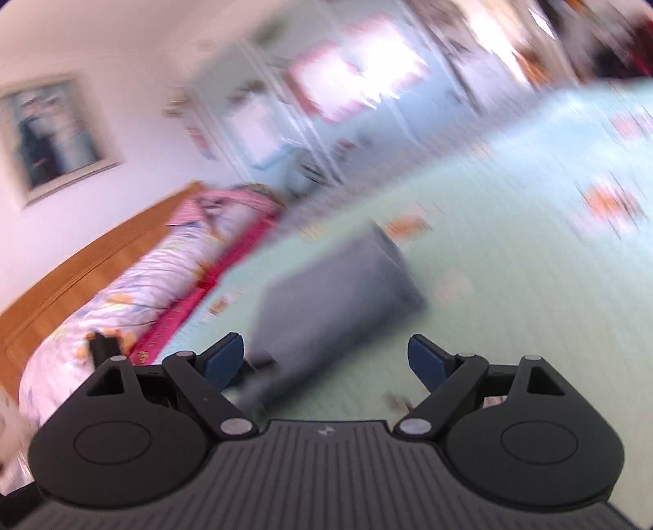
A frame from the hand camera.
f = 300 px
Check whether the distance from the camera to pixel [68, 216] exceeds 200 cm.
No.

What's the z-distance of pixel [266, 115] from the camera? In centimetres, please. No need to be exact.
Roughly 225 cm.

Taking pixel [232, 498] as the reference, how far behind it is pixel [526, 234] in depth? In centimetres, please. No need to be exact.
Roughly 25 cm.

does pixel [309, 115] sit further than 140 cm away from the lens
Yes.

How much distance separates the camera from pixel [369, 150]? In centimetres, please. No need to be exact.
Roughly 224 cm.

